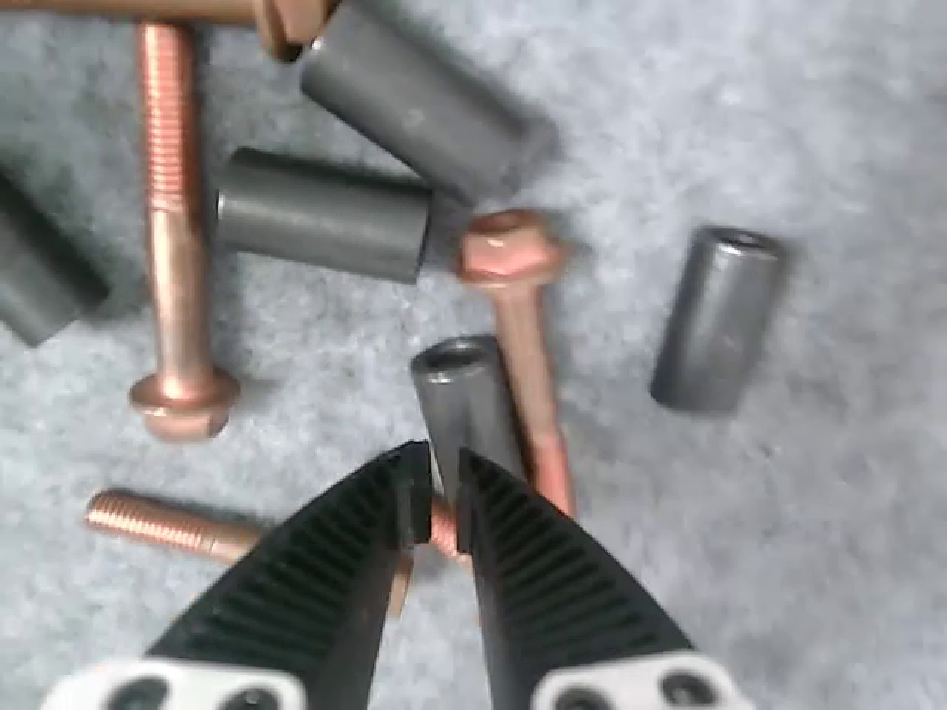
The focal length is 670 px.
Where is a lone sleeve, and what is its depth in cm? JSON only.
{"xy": [718, 317], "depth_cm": 12.6}
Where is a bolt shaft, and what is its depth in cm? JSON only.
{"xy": [528, 370], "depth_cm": 13.3}
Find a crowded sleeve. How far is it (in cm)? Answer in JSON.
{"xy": [469, 404], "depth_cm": 13.0}
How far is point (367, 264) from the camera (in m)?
0.117
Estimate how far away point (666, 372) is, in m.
0.134
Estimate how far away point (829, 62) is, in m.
0.119
